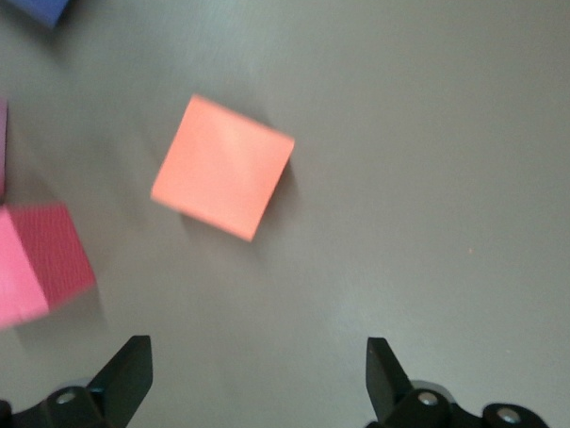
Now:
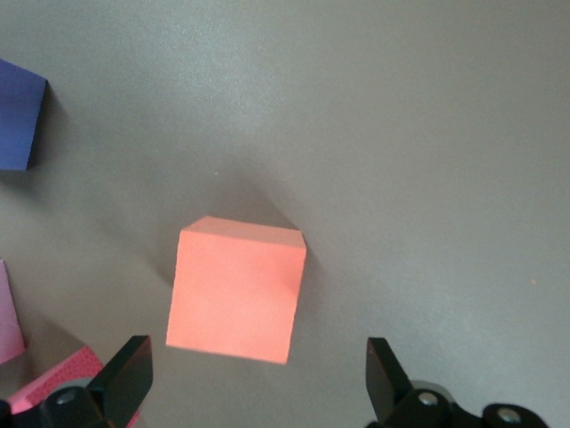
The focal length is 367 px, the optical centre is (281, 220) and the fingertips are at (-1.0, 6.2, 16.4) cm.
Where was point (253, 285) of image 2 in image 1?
[240, 164]
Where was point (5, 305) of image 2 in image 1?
out of view
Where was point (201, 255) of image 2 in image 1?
[203, 126]
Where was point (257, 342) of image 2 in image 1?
[231, 214]
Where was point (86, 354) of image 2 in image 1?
[61, 209]
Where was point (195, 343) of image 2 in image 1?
[176, 200]
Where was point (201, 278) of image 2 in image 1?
[197, 145]
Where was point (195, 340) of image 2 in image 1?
[177, 198]
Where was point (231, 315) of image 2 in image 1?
[214, 184]
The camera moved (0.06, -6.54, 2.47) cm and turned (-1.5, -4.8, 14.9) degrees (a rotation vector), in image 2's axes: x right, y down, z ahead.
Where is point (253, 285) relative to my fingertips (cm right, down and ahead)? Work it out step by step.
Match in image 1: (240, 164)
Lens distortion: small
Corrected for the turn = (240, 164) rotated by (1.5, 4.8, -14.9) degrees = (256, 163)
Shift in y = 163 − 285 = -122 px
Pixels from centre = 163 − 220 = -57 px
Depth = (focal length × move down − pixels from centre × move ahead) / shift = (367 × (-6.54) − (-57) × 2.47) / (-122) = (-2400.18 − (-140.79)) / (-122) = -2259.39 / (-122) = 18.5 cm
Right of the camera = (x − centre x) × depth / focal length = (253 − 281) × 18.5 / 367 = -1.4 cm
Down from the camera = (y − centre y) × depth / focal length = (285 − 220) × 18.5 / 367 = 3.3 cm
From the fingertips = (right, down, depth) − fingertips = (-1.4, 3.3, 18.5) − (-1.0, 6.2, 16.4) = (-0.4, -2.9, 2.1) cm
Would closing now pinch that exact spot? no
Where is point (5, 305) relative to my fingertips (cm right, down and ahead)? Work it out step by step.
Match in image 1: out of view, so can't triangulate
Depth by eye ≈ 23.2 cm
Right of the camera ≈ -17.7 cm
Down from the camera ≈ 5.5 cm
From the fingertips = (right, down, depth) − fingertips = (-17.7, 5.5, 23.2) − (-1.0, 6.2, 16.4) = (-16.7, -0.7, 6.8) cm
Would closing now pinch that exact spot? no
